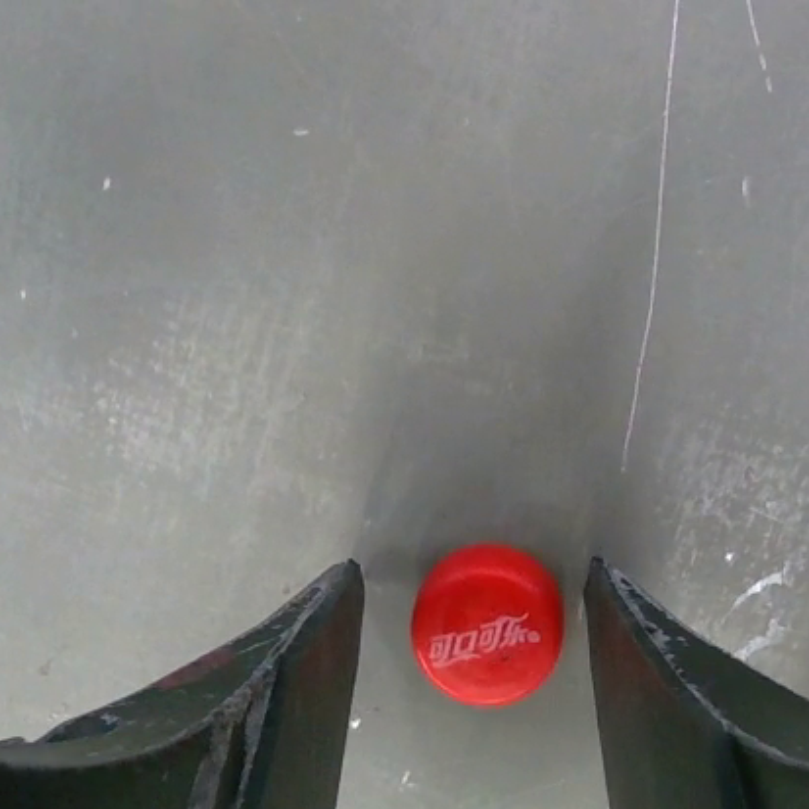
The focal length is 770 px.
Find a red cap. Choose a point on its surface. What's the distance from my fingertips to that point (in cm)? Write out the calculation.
Where the fingertips would meet: at (476, 580), depth ≈ 14.9 cm
Red cap: at (488, 618), depth ≈ 14.3 cm
Forward = object depth − fingertip depth = 14.3 − 14.9 = -0.6 cm
Right of the fingertips ≈ 0.2 cm
Down from the fingertips ≈ 0.6 cm
Straight-line distance = √(forward² + right² + down²) = √((-0.6)² + 0.2² + 0.6²) = 0.9 cm
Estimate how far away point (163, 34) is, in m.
0.14
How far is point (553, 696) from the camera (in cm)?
15.8
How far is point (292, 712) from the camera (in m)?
0.10
